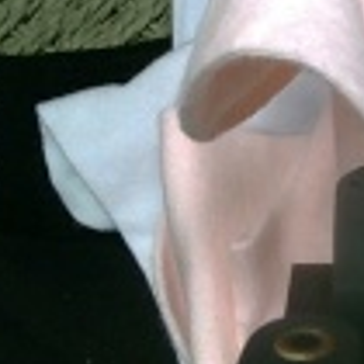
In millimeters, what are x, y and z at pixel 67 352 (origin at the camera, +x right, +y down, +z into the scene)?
(-28, 44, 204)

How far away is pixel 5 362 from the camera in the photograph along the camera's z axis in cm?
20.7

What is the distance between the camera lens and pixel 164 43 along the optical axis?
0.753 ft

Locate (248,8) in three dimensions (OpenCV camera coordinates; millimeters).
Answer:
(10, -26, 114)

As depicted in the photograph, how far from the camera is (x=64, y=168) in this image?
211 millimetres

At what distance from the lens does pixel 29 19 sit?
0.778ft

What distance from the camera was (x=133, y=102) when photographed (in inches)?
8.07

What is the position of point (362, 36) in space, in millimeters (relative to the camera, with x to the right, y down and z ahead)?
(28, -23, 114)

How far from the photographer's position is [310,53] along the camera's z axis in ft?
0.34

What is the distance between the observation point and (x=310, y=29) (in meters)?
0.11

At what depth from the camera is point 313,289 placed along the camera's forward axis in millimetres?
88

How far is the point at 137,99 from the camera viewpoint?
0.20m
